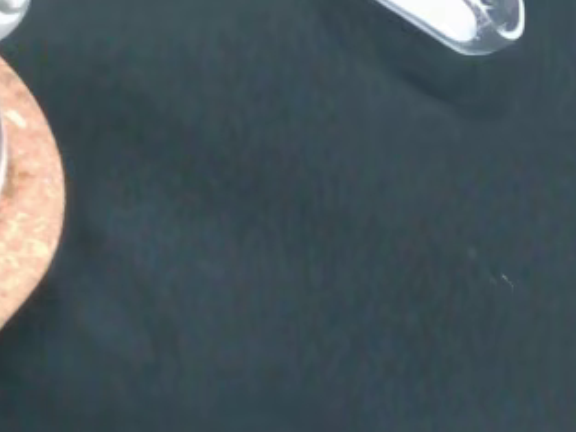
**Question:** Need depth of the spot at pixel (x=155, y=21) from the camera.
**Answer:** 11.4 in

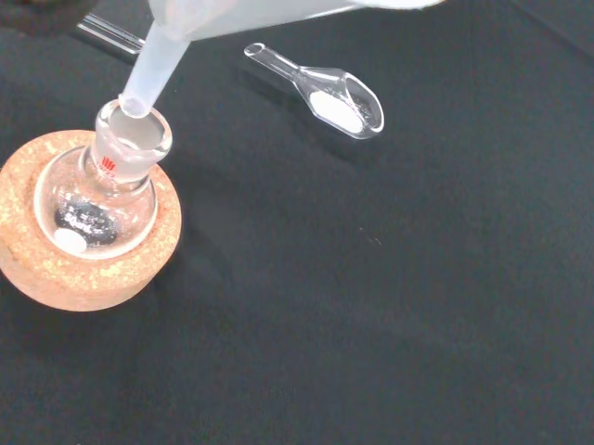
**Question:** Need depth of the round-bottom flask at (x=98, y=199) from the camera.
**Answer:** 9.0 in

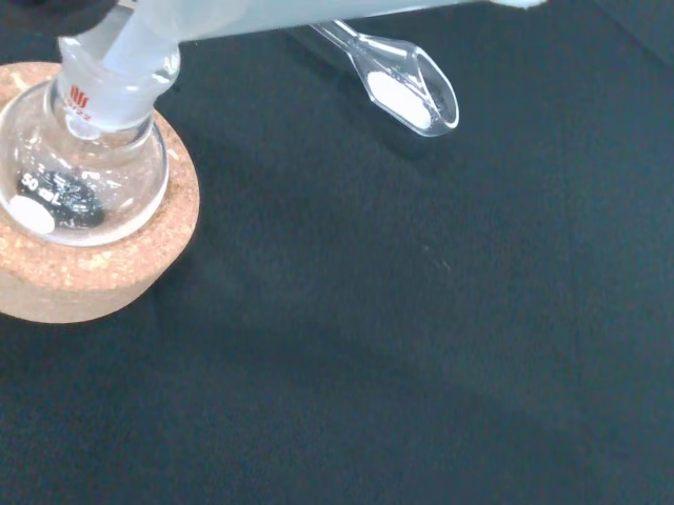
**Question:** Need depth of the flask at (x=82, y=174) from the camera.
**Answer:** 7.0 in

